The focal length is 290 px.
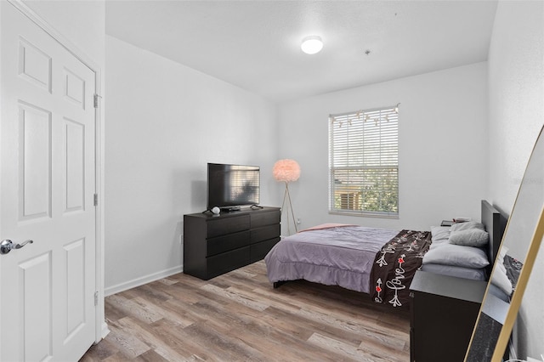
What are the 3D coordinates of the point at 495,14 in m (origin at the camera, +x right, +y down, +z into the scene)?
(2.14, -1.59, 2.76)

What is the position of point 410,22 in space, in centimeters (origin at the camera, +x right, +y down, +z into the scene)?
(140, -160, 289)

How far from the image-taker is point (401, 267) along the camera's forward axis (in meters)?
2.56

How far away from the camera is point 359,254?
110 inches

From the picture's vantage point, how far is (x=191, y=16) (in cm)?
280

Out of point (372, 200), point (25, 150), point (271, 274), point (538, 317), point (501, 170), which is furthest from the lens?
point (372, 200)

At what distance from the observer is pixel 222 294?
3.15m

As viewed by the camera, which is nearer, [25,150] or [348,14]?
[25,150]

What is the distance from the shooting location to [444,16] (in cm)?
279

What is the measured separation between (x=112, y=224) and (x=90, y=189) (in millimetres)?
1202

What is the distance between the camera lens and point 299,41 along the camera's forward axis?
10.8ft

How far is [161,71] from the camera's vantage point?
12.1ft

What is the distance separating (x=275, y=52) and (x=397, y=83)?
2141mm

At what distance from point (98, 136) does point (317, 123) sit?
3.90 metres

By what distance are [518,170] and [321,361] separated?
5.88ft

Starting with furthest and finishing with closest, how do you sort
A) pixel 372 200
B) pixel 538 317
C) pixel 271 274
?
pixel 372 200 > pixel 271 274 > pixel 538 317

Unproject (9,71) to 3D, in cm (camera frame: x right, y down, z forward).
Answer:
(-127, -53, 139)

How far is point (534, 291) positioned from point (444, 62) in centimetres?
344

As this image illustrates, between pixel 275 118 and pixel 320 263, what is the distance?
3.60 m

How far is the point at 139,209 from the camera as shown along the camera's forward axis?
136 inches

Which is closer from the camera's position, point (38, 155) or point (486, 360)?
point (486, 360)

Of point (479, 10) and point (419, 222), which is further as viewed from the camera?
point (419, 222)

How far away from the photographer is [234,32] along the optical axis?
310cm
